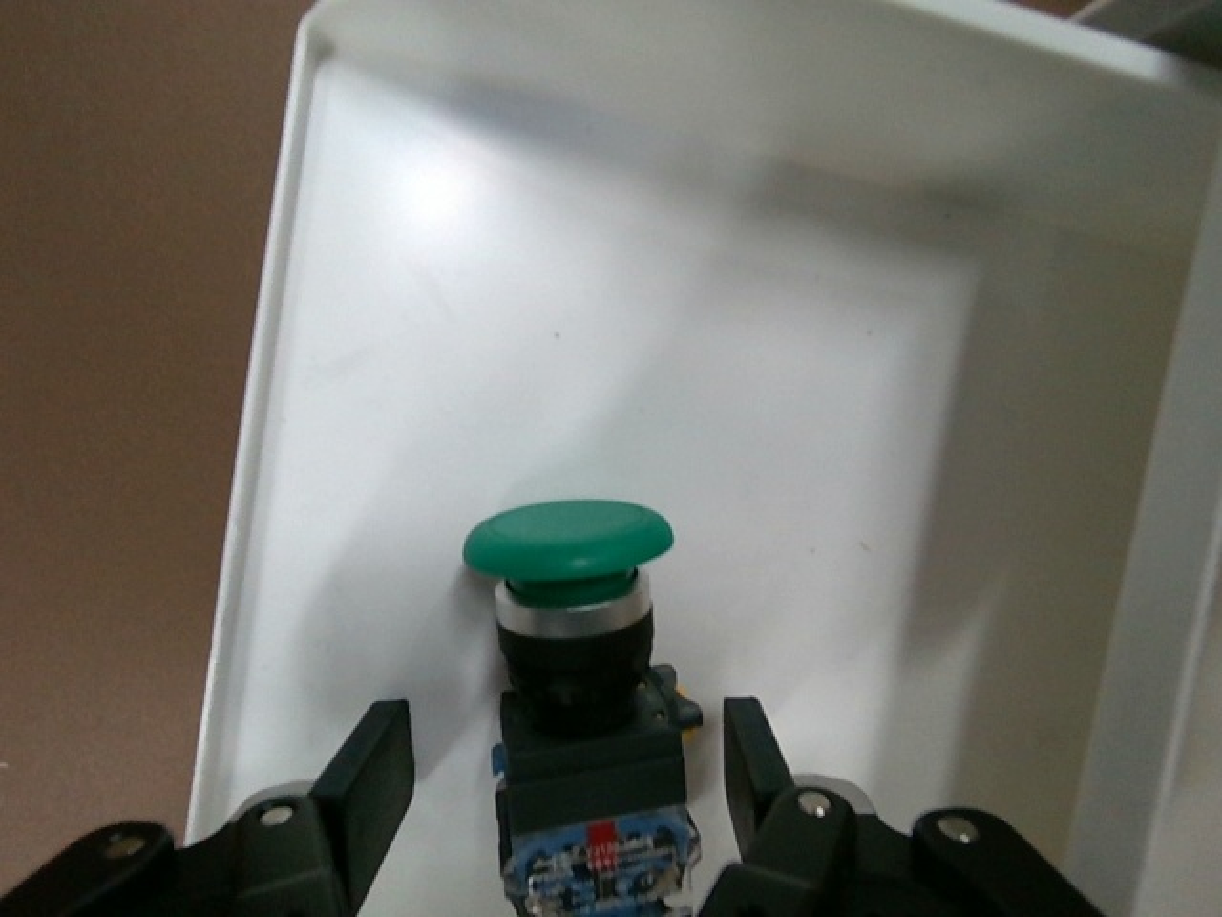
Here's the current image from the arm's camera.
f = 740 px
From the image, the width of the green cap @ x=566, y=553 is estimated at 3.5 cm.
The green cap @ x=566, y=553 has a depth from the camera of 12.0 cm.
